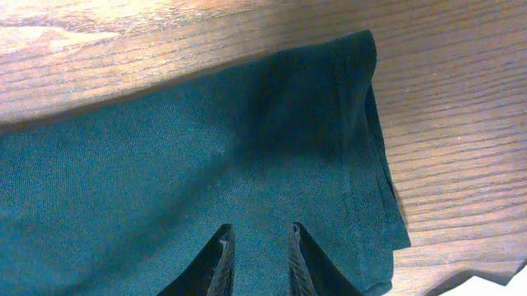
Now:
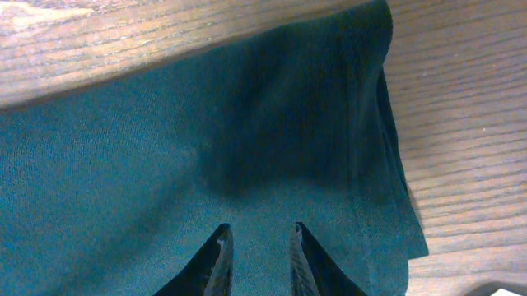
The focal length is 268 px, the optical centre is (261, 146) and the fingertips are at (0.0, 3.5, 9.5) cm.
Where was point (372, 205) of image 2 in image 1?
[362, 202]
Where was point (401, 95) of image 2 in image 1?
[387, 108]
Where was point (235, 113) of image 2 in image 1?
[245, 123]
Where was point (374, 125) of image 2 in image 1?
[363, 135]
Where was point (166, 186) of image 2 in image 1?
[184, 186]
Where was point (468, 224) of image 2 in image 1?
[446, 219]
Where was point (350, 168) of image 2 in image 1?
[343, 171]
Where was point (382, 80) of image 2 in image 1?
[371, 96]
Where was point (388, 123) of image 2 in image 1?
[375, 133]
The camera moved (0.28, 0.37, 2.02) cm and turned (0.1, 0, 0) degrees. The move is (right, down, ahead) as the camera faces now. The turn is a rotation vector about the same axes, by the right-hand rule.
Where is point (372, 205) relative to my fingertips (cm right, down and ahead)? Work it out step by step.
In image 1: (362, 202)
Lens distortion: small
Corrected for the turn = (362, 202) rotated by (-0.1, 0, 0) degrees = (362, 202)
Shift in x = 362 − 372 = -10 px
Pixels from centre = 362 − 261 = 101 px
Depth = (focal length × move right − pixels from centre × move ahead) ÷ shift = (268 × 0.28 − 101 × 2.02) ÷ (-10) = (75.04 − 204.02) ÷ (-10) = -128.98 ÷ (-10) = 12.9 cm
Right of the camera = (x − centre x) × depth ÷ focal length = (372 − 261) × 12.9 ÷ 268 = 5.3 cm
Down from the camera = (y − centre y) × depth ÷ focal length = (205 − 146) × 12.9 ÷ 268 = 2.8 cm
From the fingertips = (right, down, depth) − fingertips = (5.3, 2.8, 12.9) − (0.0, 3.5, 9.5) = (5.3, -0.7, 3.4) cm
Between the fingers? no
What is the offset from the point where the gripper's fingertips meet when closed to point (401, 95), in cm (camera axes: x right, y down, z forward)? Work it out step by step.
In image 1: (387, 108)
Lens distortion: small
Corrected for the turn = (387, 108) rotated by (-0.1, 0, 0) degrees = (387, 108)
Shift in x = 387 − 401 = -14 px
Pixels from centre = 387 − 261 = 126 px
Depth = (focal length × move right − pixels from centre × move ahead) ÷ shift = (268 × 0.28 − 126 × 2.02) ÷ (-14) = (75.04 − 254.52) ÷ (-14) = -179.48 ÷ (-14) = 12.8 cm
Right of the camera = (x − centre x) × depth ÷ focal length = (401 − 261) × 12.8 ÷ 268 = 6.7 cm
Down from the camera = (y − centre y) × depth ÷ focal length = (95 − 146) × 12.8 ÷ 268 = -2.4 cm
From the fingertips = (right, down, depth) − fingertips = (6.7, -2.4, 12.8) − (0.0, 3.5, 9.5) = (6.7, -5.9, 3.3) cm
Between the fingers? no
